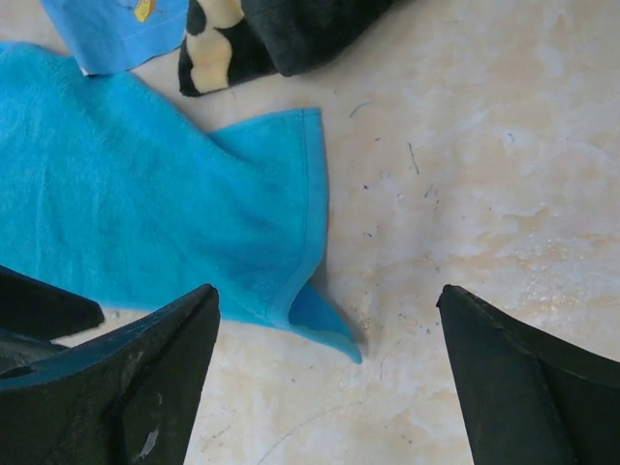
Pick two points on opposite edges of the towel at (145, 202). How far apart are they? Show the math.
Physical size ≈ 17.1 cm
Endpoints: (122, 306), (168, 102)
Apparent size = √((168 - 122)² + (306 - 102)²) = 209 px
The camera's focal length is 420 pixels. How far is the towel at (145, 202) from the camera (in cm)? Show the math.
Depth = focal length · physical size / apparent size = 420 · 17.1 / 209 = 34.4 cm
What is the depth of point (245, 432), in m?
0.31
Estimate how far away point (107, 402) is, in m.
0.08
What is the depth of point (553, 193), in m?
0.27
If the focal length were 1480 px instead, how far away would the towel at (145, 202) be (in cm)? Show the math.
Depth = focal length · physical size / apparent size = 1480 · 17.1 / 209 = 121.1 cm
